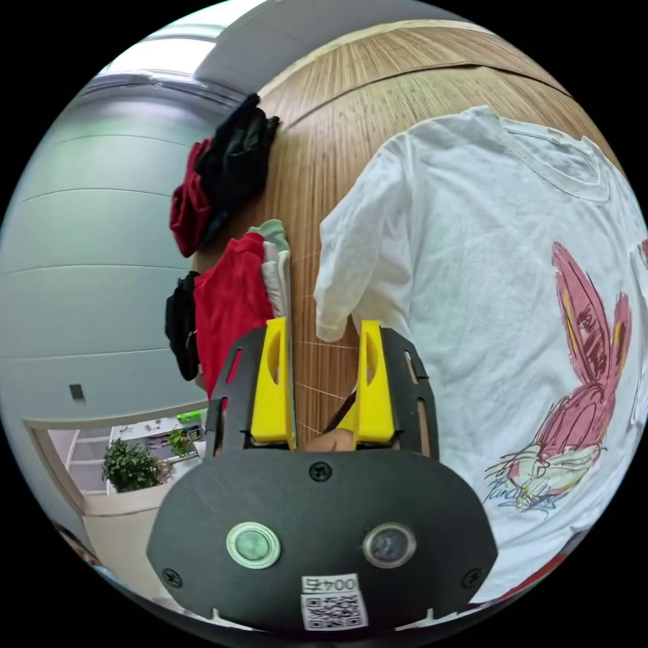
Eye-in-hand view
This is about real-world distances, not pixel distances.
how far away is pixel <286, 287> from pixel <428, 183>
Around 23.8 centimeters.
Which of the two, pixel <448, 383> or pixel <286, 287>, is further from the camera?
Pixel <286, 287>.
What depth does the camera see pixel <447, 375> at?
Around 15.3 centimeters.
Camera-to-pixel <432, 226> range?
Around 15.5 centimeters.
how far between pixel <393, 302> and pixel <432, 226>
Around 9.1 centimeters.
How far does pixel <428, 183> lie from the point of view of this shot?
Around 14.9 centimeters.
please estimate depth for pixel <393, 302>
Around 16.4 centimeters.
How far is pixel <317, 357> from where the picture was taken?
Around 26.4 centimeters.
